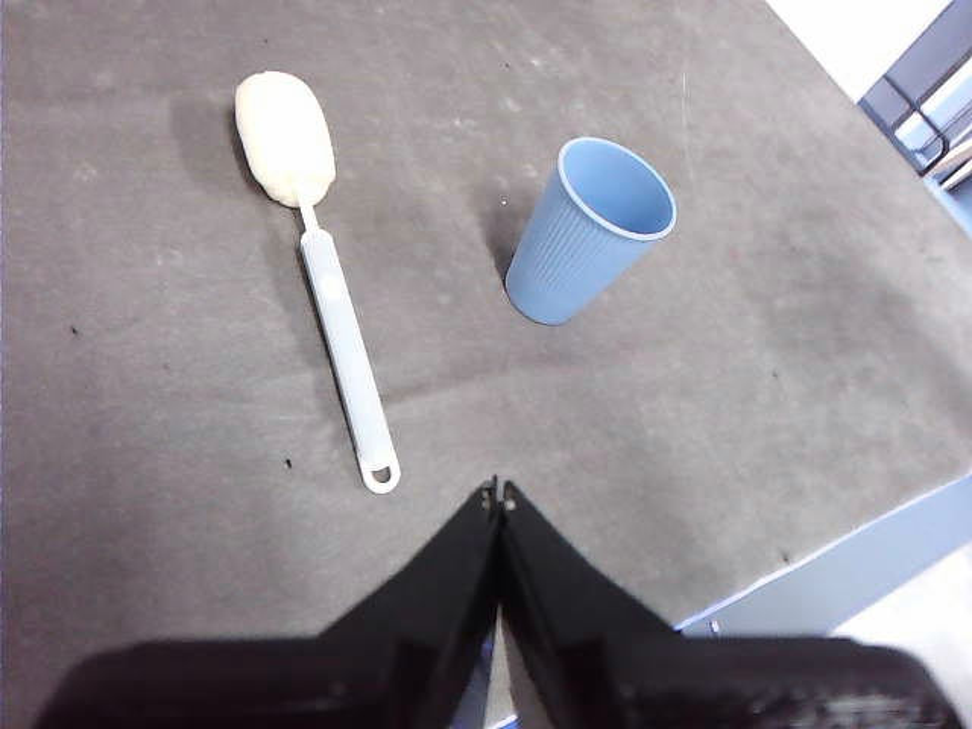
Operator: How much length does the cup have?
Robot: Approximately 12.3 centimetres.
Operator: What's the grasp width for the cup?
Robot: Approximately 6.8 centimetres.
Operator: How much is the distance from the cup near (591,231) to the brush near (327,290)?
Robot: Approximately 15.5 centimetres.
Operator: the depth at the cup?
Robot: Approximately 39.6 centimetres.
